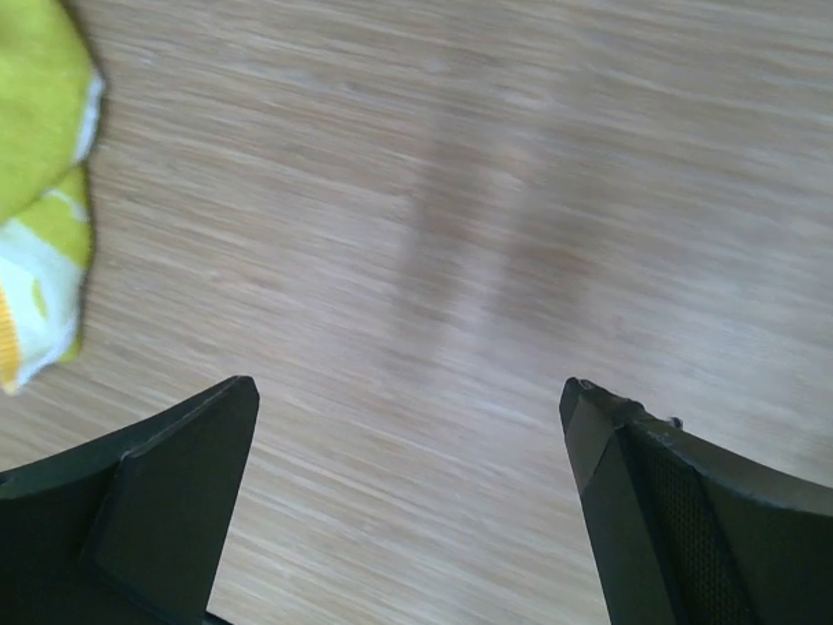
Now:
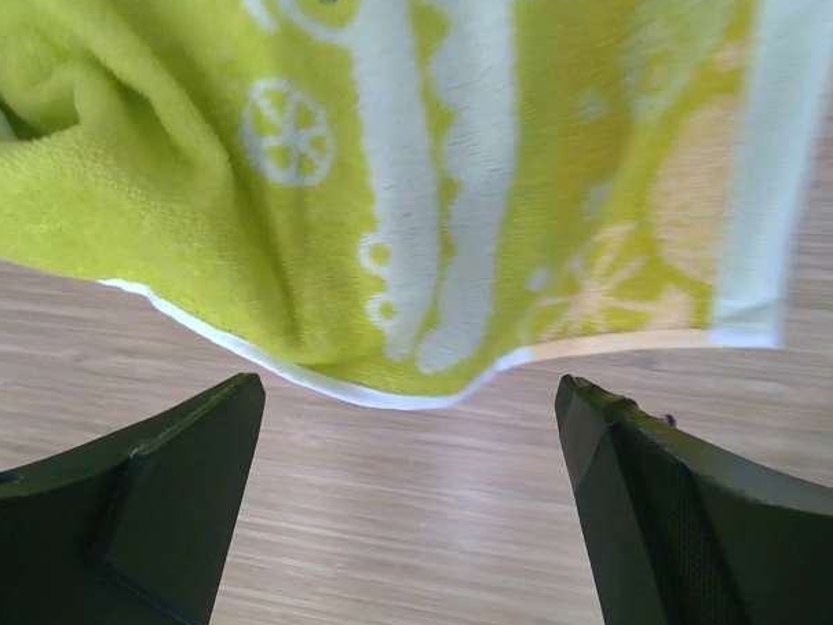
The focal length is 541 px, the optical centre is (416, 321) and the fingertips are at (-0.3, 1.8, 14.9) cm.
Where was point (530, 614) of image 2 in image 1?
[530, 617]
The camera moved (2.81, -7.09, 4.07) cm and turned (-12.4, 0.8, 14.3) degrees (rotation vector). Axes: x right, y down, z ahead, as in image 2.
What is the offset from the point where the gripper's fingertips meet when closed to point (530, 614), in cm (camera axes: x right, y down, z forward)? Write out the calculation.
Same point in image 1: (530, 617)
Lens distortion: small
Without the rotation = (530, 617) rotated by (12.4, -0.8, -14.3) degrees = (563, 447)
Shift in y = 447 − 614 = -167 px
Pixels from centre = 447 − 321 = 126 px
Depth = (focal length × move down − pixels from centre × move ahead) / shift = (541 × (-7.09) − 126 × 4.07) / (-167) = (-3835.69 − 512.82) / (-167) = -4348.51 / (-167) = 26.0 cm
Right of the camera ≈ 5.6 cm
Down from the camera ≈ 14.2 cm
From the fingertips = (right, down, depth) − fingertips = (5.6, 14.2, 26.0) − (-0.3, 1.8, 14.9) = (5.9, 12.4, 11.1) cm
Is that point where the fingertips would close? no
